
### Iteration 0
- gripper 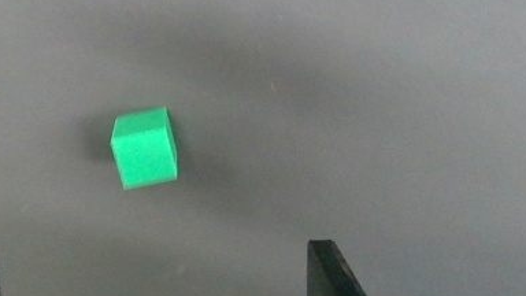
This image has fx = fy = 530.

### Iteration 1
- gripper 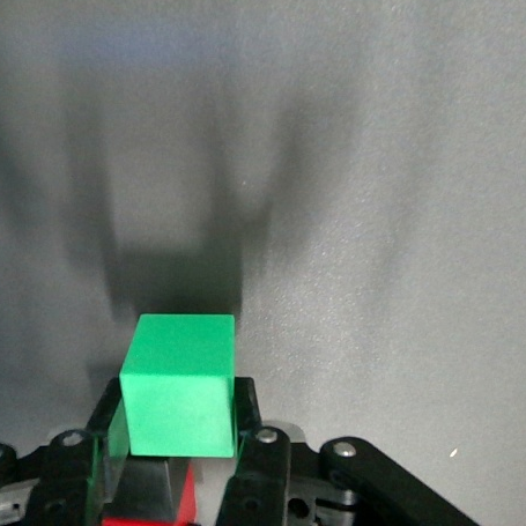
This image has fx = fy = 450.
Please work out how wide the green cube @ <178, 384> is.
35 millimetres, roughly.
